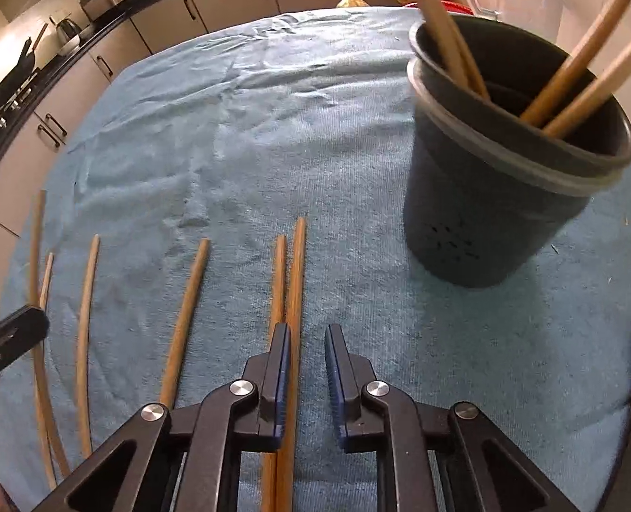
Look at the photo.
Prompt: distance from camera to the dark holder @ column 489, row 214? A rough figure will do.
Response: About 3 inches

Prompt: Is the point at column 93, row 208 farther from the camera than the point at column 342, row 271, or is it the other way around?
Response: The point at column 93, row 208

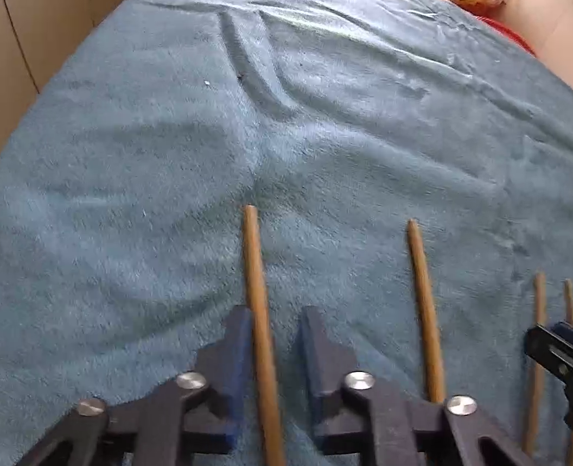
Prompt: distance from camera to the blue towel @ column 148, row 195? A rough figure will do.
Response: About 5 inches

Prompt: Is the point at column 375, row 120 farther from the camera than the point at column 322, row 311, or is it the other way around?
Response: The point at column 375, row 120

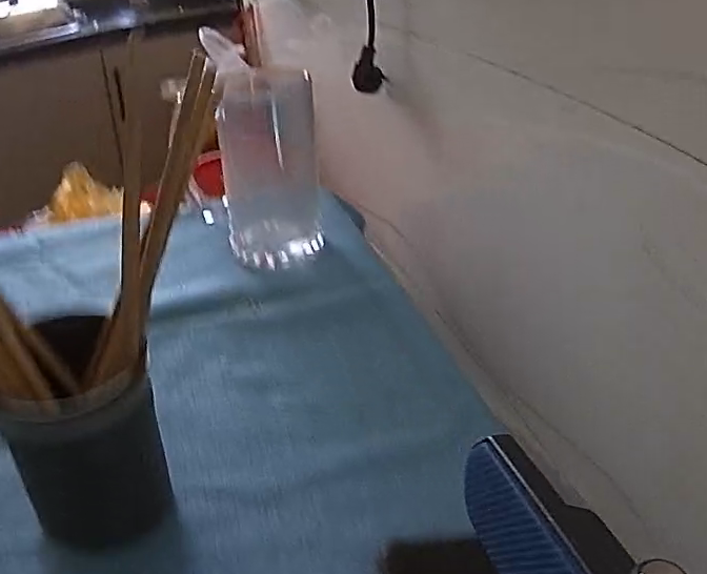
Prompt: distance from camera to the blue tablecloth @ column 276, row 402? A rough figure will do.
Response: About 16 inches

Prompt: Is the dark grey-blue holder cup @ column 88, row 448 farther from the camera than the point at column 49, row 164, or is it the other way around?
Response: The point at column 49, row 164

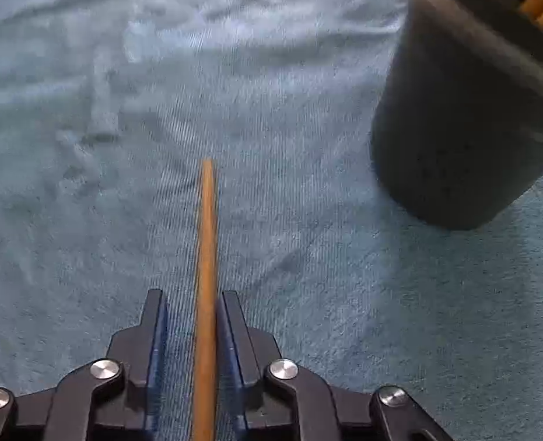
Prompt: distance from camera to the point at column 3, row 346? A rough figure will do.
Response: About 5 inches

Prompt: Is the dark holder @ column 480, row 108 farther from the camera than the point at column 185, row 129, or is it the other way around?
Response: The point at column 185, row 129

